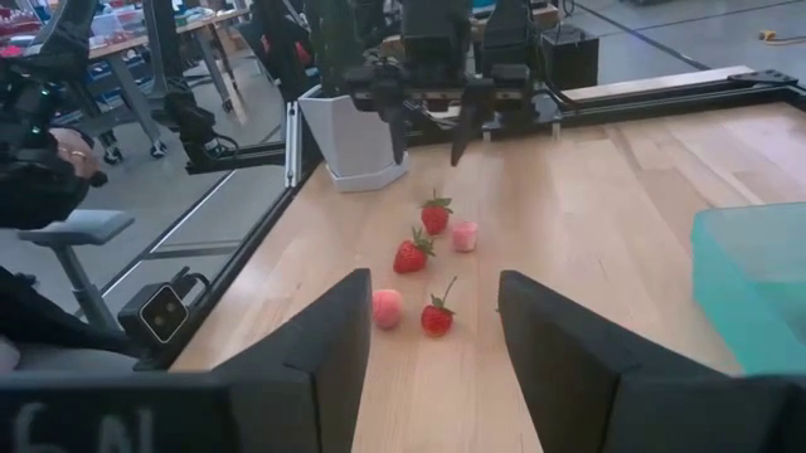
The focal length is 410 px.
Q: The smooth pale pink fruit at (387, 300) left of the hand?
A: Yes.
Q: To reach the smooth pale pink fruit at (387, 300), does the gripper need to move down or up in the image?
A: Down.
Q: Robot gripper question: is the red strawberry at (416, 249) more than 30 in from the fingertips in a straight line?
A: No.
